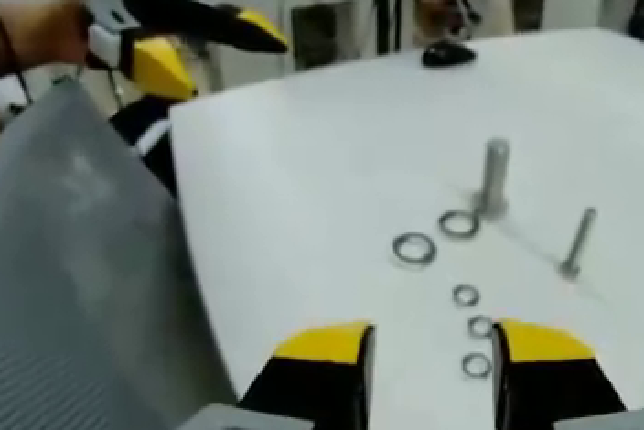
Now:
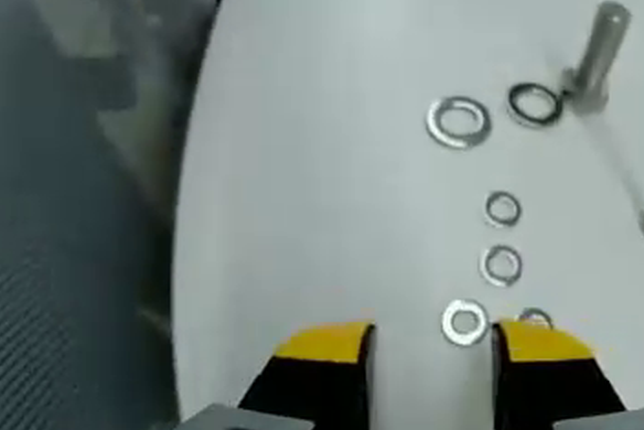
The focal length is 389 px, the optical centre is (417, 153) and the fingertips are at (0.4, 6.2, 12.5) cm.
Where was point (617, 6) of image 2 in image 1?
[500, 140]
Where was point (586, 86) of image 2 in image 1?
[490, 201]
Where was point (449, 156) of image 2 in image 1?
[415, 274]
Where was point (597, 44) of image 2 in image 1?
[491, 171]
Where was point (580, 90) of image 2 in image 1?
[487, 205]
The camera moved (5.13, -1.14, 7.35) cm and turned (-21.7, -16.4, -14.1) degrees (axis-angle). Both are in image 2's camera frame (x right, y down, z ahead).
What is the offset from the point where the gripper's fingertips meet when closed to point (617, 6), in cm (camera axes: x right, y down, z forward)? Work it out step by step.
Match in image 1: (500, 140)
Lens distortion: too large to triangulate
Estimated depth ≈ 17.4 cm
Right of the camera ≈ 10.5 cm
Down from the camera ≈ -7.7 cm
Offset = (right, down, depth) - fingertips = (10.5, -7.7, 17.4) - (0.4, 6.2, 12.5) = (10.1, -13.9, 4.9) cm
Between the fingers? no
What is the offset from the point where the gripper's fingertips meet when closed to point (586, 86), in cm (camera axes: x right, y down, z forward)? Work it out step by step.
Match in image 1: (490, 201)
Lens distortion: too large to triangulate
Estimated depth ≈ 20.9 cm
Right of the camera ≈ 9.8 cm
Down from the camera ≈ -3.9 cm
Offset = (right, down, depth) - fingertips = (9.8, -3.9, 20.9) - (0.4, 6.2, 12.5) = (9.4, -10.1, 8.4) cm
Between the fingers? no
